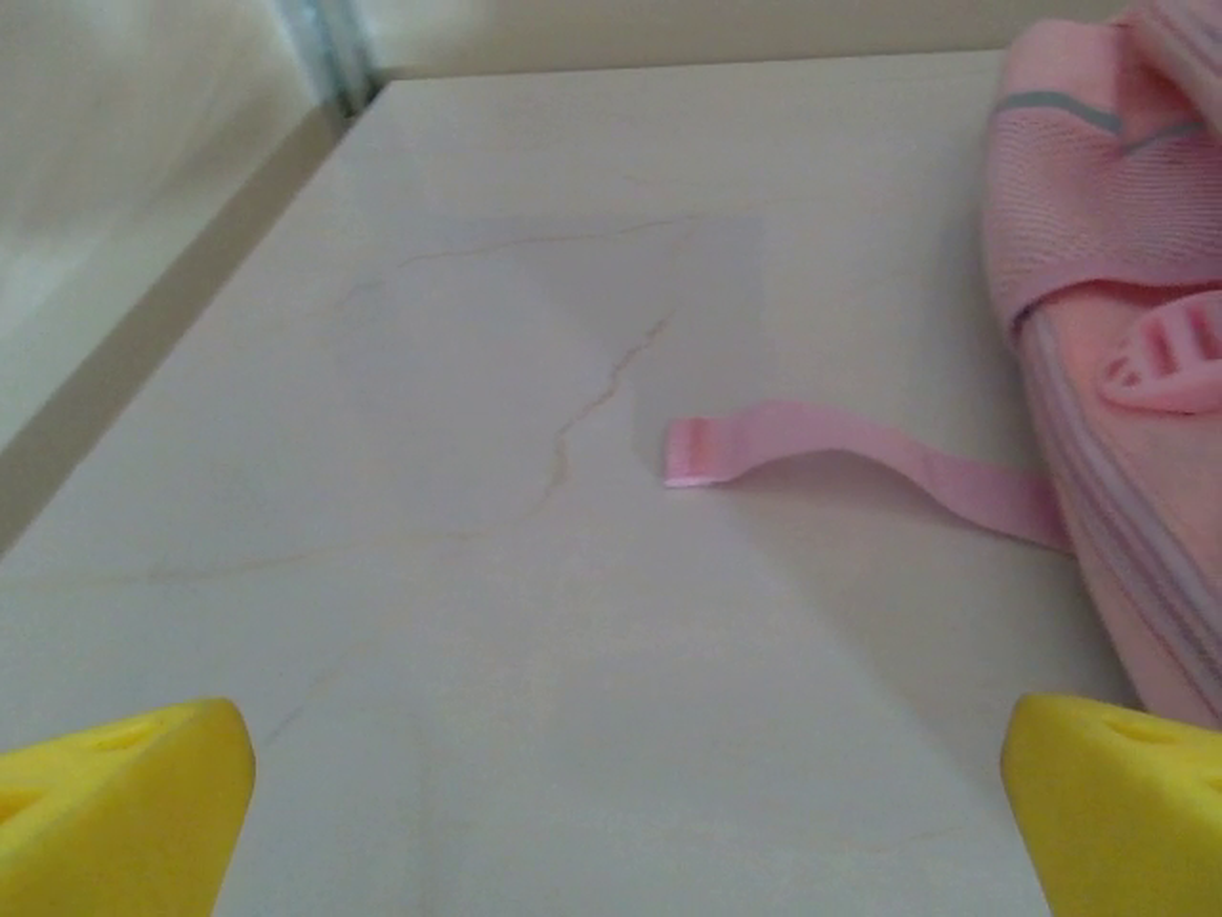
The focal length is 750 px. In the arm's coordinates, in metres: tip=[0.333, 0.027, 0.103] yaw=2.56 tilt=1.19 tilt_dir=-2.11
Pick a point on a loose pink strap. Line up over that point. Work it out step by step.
Loose pink strap: at (835, 432)
Spot straight below the gripper: (670, 902)
Error right in the image ≈ 0.056 m
Error up in the image ≈ 0.117 m
Image right, in the arm's axes = (cos(yaw), sin(yaw)) = (cos(2.56), sin(2.56)) = (-0.836, 0.549)
Image up, in the arm's axes = (-sin(yaw), cos(yaw)) = (-0.549, -0.836)
Move = error right · image right + error up · image up = 0.056 · (-0.836, 0.549) + 0.117 · (-0.549, -0.836) = (-0.111, -0.067) m
New position = tip + move = (0.333, 0.027) + (-0.111, -0.067) = (0.222, -0.040) m
Length of the move = √((-0.111)² + (-0.067)²) = 0.130 m
Lined up to begin with (within 0.02 m)? 0.130 ≥ 0.02, so no
